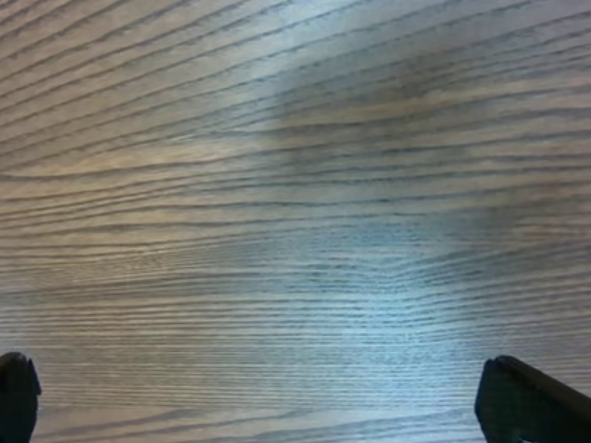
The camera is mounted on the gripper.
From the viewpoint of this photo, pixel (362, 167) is 8.4 inches away.
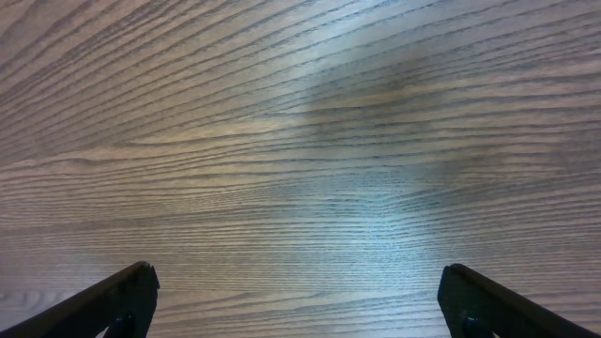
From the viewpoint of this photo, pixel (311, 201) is 9.3 inches away.
